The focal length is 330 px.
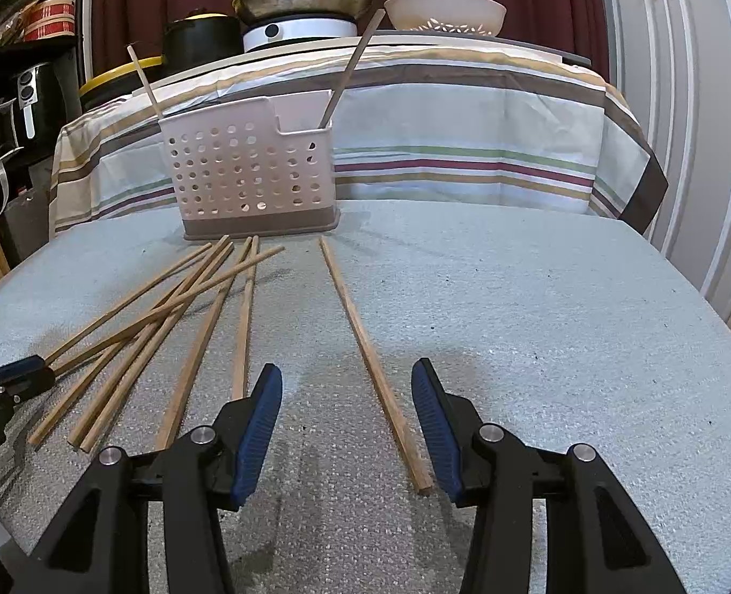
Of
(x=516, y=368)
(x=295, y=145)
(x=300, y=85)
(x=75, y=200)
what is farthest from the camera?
(x=75, y=200)

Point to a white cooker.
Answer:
(304, 31)

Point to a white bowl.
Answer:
(447, 9)

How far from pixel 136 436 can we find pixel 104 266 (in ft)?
0.885

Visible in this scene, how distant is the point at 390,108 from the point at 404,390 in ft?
1.337

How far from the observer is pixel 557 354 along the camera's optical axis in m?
0.174

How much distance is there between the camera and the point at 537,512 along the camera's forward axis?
102mm

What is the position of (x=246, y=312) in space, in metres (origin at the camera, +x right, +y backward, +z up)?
(-0.082, -0.218, -0.011)

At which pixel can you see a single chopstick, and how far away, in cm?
(369,347), 18.3 cm

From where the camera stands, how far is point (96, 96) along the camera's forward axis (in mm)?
507

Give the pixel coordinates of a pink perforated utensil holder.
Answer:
(251, 170)

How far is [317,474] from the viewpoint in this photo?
12.5 centimetres

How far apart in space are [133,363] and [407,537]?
0.193 meters

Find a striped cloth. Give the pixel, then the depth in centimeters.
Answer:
(449, 117), 41.1 centimeters

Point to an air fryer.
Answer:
(28, 90)

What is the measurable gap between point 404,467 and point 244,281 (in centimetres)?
19.1

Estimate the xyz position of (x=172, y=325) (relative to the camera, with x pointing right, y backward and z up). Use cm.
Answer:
(-13.8, -20.6, -2.1)

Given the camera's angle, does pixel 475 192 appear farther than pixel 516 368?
Yes

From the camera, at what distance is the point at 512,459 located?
0.067m

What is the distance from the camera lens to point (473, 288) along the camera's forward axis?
235mm

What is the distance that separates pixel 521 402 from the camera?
0.490 feet

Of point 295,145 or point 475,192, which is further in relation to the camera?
point 475,192

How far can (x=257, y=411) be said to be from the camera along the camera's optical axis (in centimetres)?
8.9
